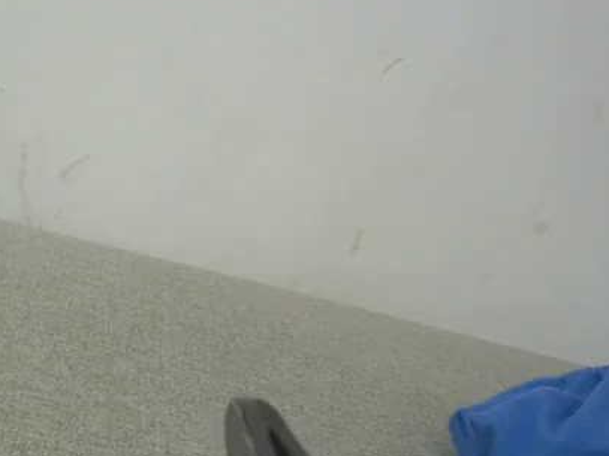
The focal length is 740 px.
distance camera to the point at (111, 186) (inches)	22.2
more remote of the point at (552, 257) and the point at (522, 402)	point at (552, 257)
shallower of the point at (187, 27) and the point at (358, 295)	point at (187, 27)
